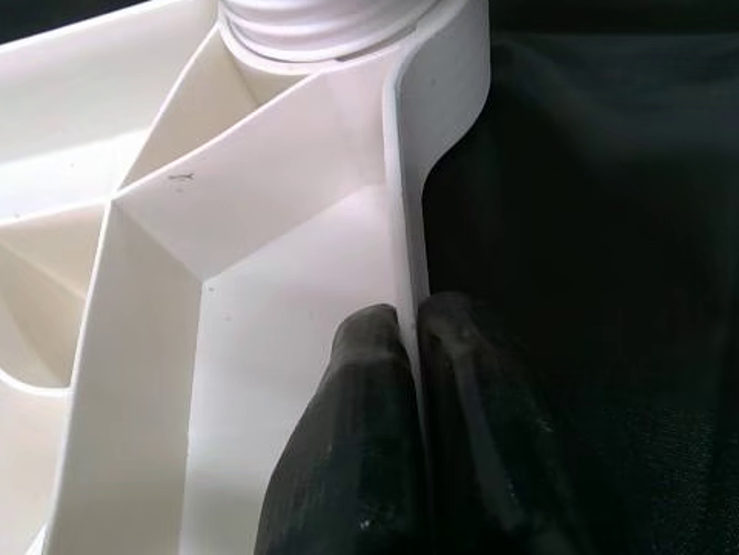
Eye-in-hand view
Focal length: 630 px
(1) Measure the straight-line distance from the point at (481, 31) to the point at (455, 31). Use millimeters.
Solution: ~13 millimeters
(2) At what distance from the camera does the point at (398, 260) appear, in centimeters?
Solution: ~9.6 centimeters
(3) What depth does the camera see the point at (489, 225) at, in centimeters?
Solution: ~12.6 centimeters
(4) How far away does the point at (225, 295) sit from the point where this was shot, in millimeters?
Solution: ~148 millimeters
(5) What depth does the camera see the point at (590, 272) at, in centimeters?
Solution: ~11.6 centimeters
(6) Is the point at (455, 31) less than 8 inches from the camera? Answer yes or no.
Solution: yes
